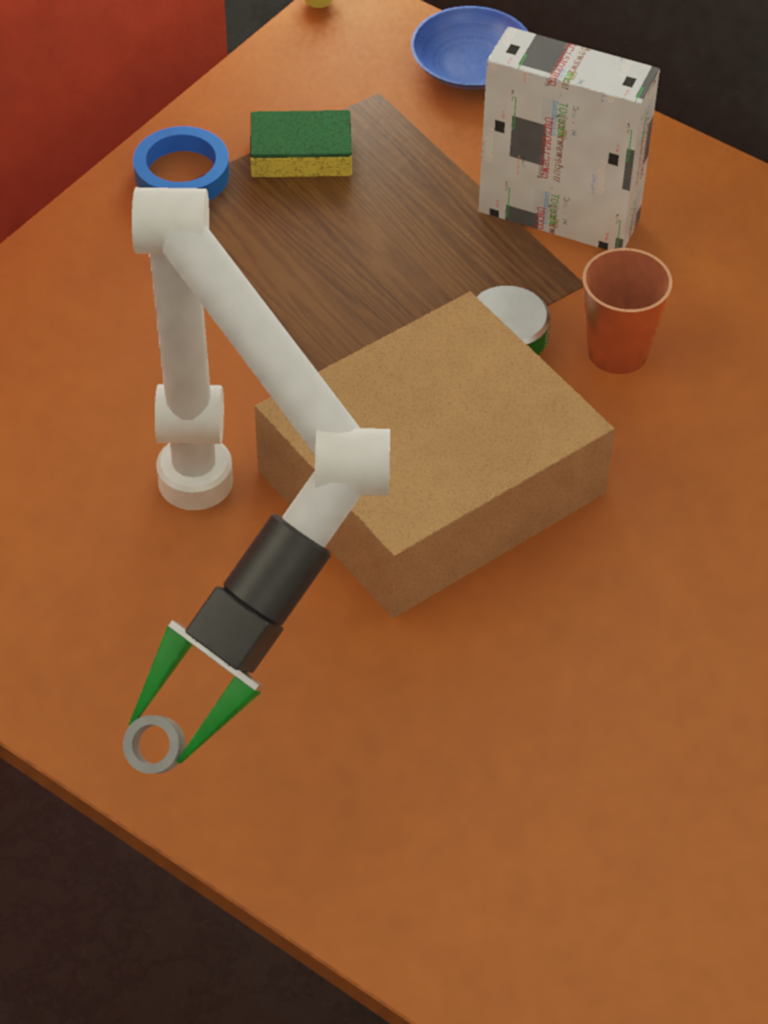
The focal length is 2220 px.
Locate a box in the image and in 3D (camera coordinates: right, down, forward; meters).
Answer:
(566, 138), at (0.186, -0.380, 2.260)

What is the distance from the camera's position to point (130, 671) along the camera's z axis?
2.010m

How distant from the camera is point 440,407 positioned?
2.086m

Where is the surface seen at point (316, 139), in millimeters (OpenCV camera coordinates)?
(-73, -404, 2407)

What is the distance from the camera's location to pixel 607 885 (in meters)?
1.877

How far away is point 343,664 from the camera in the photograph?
2.017m

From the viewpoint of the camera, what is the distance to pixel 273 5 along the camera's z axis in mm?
3988

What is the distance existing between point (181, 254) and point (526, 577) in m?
0.474

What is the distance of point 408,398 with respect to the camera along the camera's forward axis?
6.865ft

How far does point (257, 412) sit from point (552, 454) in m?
0.280

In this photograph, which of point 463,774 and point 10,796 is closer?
point 463,774

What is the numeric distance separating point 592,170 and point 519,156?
0.080 metres

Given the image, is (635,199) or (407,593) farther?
(635,199)

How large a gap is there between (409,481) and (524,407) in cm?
14.2

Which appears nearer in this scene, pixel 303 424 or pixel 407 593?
pixel 303 424

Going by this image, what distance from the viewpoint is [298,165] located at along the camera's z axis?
240.5 centimetres

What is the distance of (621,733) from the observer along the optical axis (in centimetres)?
197.3

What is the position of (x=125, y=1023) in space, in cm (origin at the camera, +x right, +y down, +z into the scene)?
(-32.0, 63.2, 274.6)
